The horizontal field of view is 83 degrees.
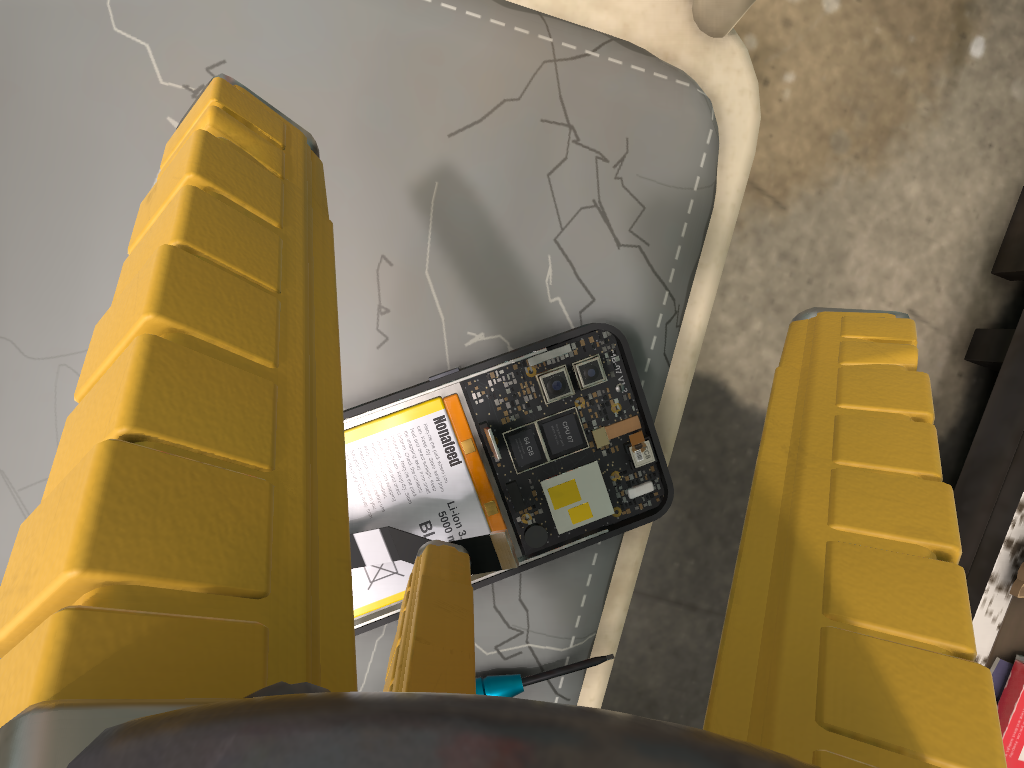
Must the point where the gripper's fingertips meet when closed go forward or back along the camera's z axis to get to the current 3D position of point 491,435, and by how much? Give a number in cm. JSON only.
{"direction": "forward", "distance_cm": 5.7}

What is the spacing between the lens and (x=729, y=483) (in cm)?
68.1

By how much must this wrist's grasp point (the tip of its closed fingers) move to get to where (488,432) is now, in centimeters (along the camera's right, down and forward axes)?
(-0.9, 1.8, 5.7)

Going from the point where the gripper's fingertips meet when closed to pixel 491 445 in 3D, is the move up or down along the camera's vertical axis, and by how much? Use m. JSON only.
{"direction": "down", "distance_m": 0.023}

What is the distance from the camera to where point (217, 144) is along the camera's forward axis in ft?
0.260

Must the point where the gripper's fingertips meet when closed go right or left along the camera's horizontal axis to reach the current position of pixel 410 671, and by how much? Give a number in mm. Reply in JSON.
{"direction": "left", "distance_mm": 20}

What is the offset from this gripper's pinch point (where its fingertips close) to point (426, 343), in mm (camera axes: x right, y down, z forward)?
(-31, -12, 69)

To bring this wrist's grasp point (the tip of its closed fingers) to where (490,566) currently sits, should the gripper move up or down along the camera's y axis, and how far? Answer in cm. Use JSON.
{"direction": "down", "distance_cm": 5.5}

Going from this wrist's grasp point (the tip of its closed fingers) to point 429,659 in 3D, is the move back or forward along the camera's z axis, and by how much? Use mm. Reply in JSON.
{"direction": "back", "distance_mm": 20}

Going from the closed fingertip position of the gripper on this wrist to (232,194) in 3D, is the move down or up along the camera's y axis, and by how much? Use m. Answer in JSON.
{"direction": "up", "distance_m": 0.023}

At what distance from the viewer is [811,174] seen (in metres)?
0.651

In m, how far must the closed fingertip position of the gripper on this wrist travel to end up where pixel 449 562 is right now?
0.057

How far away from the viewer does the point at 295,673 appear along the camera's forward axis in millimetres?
48

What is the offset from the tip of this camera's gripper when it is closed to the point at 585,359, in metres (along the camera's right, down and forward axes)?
(0.025, -0.007, 0.069)

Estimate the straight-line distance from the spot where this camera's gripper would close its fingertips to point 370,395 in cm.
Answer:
8.6

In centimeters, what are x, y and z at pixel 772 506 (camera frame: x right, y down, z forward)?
(3.6, 1.7, 8.1)

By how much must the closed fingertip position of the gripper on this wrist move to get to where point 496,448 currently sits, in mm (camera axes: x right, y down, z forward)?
(-6, 23, 57)
